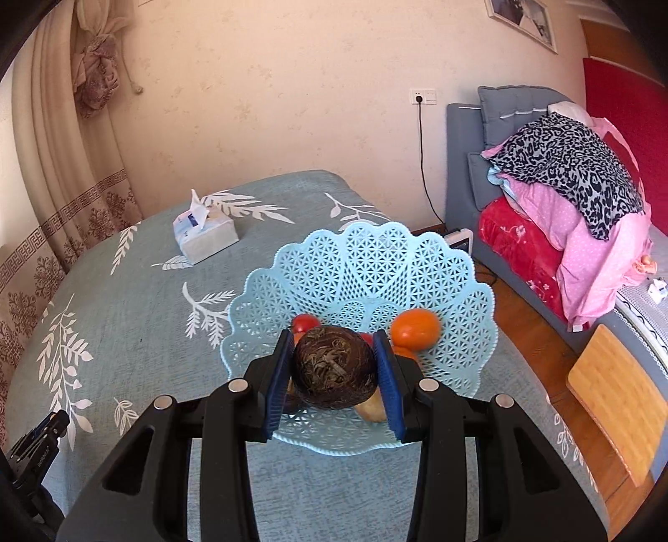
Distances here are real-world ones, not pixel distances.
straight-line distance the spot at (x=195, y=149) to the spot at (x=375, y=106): 89.8 centimeters
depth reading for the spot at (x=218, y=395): 6.8 centimeters
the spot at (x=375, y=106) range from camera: 109.4 centimeters
